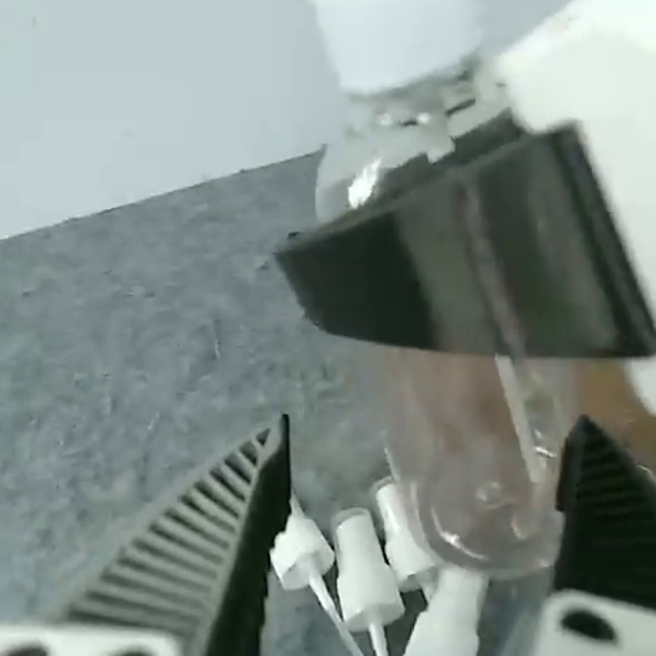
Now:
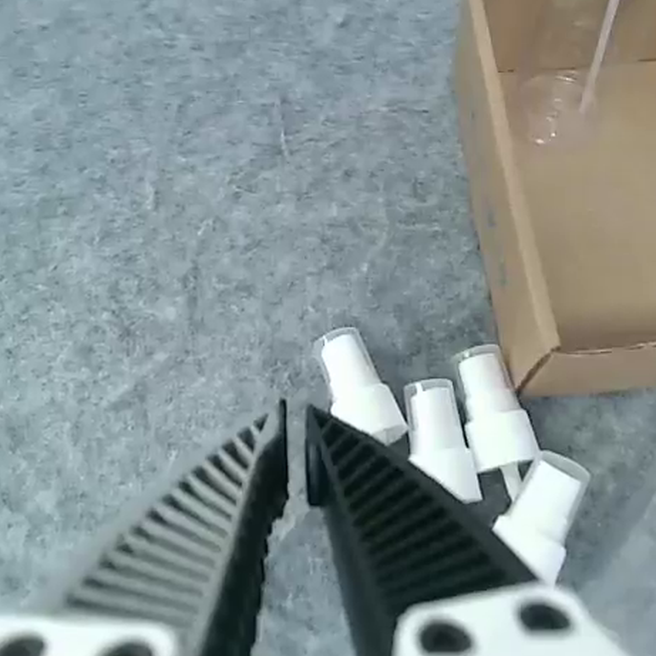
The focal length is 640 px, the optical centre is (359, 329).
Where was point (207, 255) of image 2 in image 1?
[155, 442]
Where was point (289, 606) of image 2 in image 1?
out of view
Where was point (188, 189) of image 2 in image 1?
[139, 395]
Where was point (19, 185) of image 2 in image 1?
out of view
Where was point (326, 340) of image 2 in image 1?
hidden
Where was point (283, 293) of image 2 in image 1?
hidden
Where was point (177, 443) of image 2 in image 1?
hidden
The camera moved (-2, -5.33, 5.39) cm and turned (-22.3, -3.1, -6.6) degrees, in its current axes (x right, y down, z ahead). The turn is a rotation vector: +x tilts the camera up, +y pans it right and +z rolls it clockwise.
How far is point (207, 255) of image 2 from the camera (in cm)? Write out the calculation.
Match in image 1: (155, 442)
Lens distortion: small
Without the rotation = (155, 442) rotated by (22.3, 3.1, 6.6) degrees = (193, 168)
Disparity in y = 168 - 255 = -87 px
Pixels from centre = 168 - 329 = -161 px
Depth = (focal length * move down - pixels from centre * move ahead) / disparity = (640 * (-5.33) - (-161) * 5.39) / (-87) = (-3411.2 - (-867.79)) / (-87) = -2543.41 / (-87) = 29.2 cm
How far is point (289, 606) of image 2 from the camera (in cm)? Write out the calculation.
Match in image 1: out of view, so can't triangulate
Depth ~ 22.8 cm
